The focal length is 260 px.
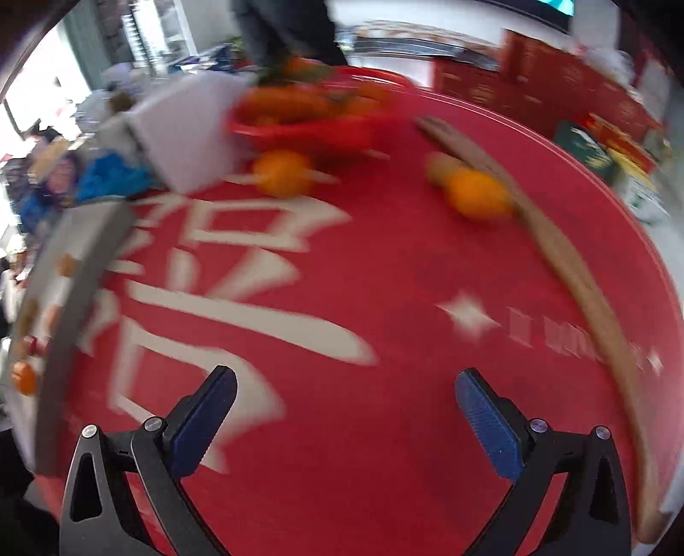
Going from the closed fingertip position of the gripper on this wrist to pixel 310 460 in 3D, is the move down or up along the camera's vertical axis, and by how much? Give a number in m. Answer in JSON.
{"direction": "down", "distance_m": 0.041}

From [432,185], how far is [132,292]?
9.61 inches

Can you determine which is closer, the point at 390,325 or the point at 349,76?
the point at 390,325

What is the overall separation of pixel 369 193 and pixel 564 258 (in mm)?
145

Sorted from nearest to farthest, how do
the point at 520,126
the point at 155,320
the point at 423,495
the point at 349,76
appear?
the point at 423,495
the point at 155,320
the point at 349,76
the point at 520,126

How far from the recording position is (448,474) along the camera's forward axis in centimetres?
9.3

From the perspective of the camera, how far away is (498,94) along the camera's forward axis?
773mm

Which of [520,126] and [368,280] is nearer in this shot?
[368,280]

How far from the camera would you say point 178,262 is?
0.165 m

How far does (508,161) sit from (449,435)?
0.773 ft

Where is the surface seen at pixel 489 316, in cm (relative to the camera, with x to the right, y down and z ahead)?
(7.8, 1.3, 12.7)

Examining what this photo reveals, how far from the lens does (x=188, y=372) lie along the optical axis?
0.414ft

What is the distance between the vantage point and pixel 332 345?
0.129 metres

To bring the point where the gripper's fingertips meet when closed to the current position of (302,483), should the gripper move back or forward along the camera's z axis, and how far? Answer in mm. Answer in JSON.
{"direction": "back", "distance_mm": 32}

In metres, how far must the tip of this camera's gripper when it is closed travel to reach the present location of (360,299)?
0.035

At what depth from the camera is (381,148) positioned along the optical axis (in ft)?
0.637

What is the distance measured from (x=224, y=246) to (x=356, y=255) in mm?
91

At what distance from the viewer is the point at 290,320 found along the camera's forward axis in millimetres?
137

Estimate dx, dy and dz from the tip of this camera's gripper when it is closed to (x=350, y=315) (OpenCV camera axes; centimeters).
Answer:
(0.2, -2.5, 0.6)

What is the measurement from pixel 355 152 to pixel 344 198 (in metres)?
0.037

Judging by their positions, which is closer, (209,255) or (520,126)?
(209,255)

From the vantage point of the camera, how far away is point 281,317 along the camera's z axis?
5.42 inches

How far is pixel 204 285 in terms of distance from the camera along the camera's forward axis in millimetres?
152

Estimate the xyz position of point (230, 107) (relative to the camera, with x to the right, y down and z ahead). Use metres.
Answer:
(-0.102, -0.165, 0.178)

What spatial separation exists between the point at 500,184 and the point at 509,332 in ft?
0.299

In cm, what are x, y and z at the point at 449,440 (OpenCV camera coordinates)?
(4.8, 6.8, 10.1)

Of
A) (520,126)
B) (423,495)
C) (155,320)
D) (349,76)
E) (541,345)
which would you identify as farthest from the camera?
(520,126)
